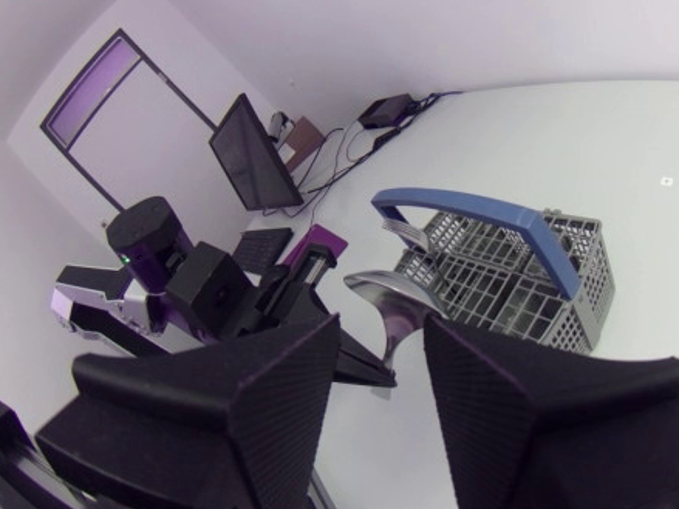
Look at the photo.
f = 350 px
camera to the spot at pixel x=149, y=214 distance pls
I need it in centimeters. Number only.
23.9
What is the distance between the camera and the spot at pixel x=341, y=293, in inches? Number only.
27.9
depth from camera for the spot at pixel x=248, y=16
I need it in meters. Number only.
1.466
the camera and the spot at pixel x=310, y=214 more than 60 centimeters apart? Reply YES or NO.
YES
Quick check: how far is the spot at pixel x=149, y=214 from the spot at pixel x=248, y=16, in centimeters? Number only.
173.7
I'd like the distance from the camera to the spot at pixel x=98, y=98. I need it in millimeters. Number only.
2170
